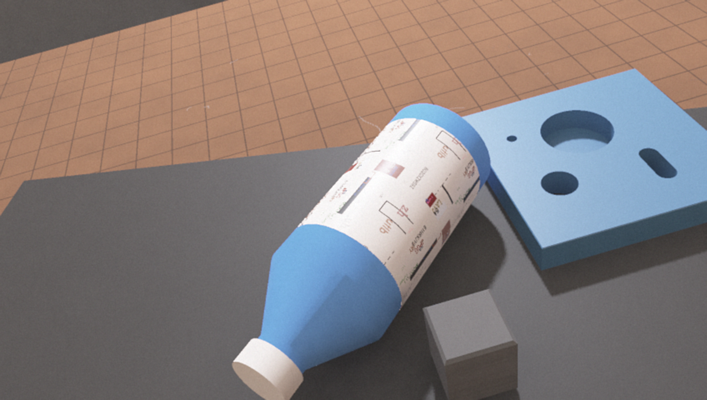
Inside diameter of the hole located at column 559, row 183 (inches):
0.8
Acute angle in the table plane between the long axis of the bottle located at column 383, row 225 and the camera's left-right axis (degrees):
57
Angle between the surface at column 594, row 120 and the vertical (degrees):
0
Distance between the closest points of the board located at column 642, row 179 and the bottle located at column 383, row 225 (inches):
0.3
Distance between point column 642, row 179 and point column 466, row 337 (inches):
6.0
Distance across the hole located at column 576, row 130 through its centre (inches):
1.7
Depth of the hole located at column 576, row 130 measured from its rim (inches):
0.6
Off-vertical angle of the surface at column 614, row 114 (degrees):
90
